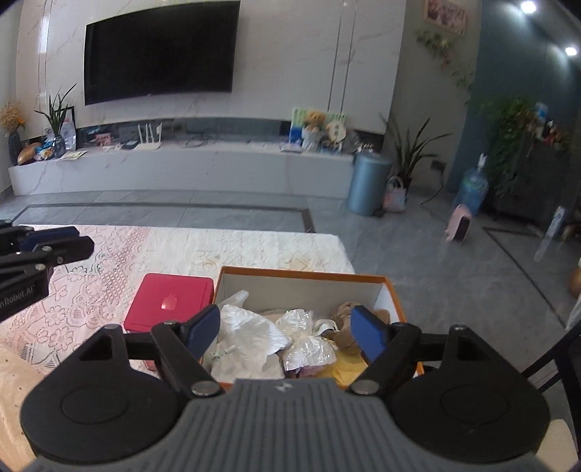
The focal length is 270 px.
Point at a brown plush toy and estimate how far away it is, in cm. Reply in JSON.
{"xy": [343, 312], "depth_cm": 44.3}
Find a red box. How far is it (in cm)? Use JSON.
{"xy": [169, 303], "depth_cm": 35.3}
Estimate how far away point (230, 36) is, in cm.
134.9
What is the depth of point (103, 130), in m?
1.71
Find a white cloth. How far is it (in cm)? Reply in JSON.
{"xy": [251, 334], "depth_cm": 36.9}
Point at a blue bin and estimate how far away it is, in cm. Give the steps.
Position in the image: (369, 183)
Opposite edges: (350, 180), (385, 187)
Size in the image = sqrt((385 - 350)**2 + (187 - 180)**2) = 36 px
Actual size ~ 23.3 cm
Depth = focal length * actual size / size in the image = 270 * 23.3 / 36 = 174.8 cm
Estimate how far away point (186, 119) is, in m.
1.76
